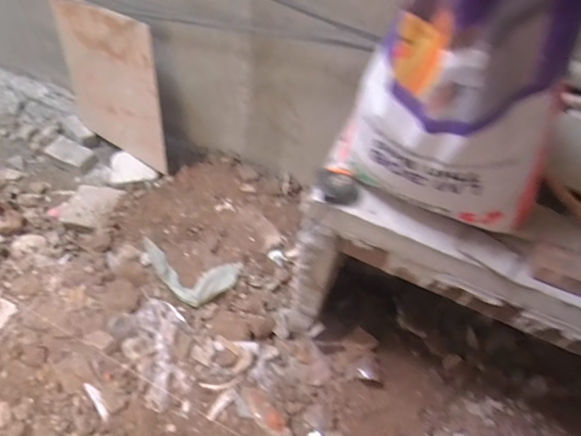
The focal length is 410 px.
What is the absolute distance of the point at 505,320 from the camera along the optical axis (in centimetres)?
80.5

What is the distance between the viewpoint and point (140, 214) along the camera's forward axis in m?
1.628

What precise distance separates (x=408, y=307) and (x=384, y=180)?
2.366ft

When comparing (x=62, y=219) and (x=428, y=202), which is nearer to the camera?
(x=428, y=202)

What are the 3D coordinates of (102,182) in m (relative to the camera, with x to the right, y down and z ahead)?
(-0.849, -0.161, 1.802)

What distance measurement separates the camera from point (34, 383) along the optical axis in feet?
3.962

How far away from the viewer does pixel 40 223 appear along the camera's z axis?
1.710m

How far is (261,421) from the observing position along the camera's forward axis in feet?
3.848

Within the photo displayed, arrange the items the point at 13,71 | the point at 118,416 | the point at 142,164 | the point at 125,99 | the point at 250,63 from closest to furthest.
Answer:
the point at 118,416 → the point at 250,63 → the point at 125,99 → the point at 142,164 → the point at 13,71

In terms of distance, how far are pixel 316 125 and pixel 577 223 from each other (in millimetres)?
887

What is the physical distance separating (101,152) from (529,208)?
1.751 metres

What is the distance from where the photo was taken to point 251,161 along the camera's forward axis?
177.7 cm

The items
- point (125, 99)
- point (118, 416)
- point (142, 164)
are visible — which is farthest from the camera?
point (142, 164)

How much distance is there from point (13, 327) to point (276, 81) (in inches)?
47.32

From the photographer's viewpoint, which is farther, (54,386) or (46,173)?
(46,173)

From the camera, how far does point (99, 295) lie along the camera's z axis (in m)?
1.385

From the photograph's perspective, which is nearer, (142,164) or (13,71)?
(142,164)

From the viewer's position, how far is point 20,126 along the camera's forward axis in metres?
2.018

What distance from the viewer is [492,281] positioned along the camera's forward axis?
74.9 cm

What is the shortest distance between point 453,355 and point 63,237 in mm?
1552

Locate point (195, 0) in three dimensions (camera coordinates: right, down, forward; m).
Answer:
(-0.311, -0.709, 1.323)

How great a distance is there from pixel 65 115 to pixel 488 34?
206.0 centimetres

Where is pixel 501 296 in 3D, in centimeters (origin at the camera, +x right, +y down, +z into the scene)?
(37.4, 14.0, 76.2)
